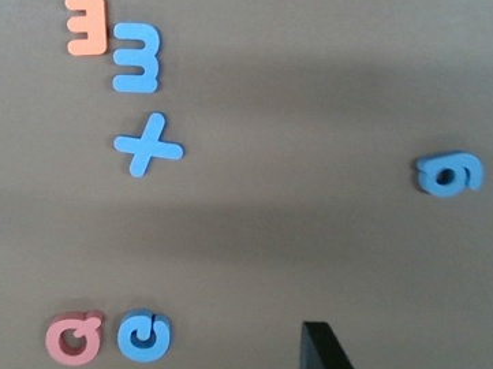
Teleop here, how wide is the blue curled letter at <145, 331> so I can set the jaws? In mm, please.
32 mm

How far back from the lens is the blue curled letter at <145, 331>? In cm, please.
32.1 cm

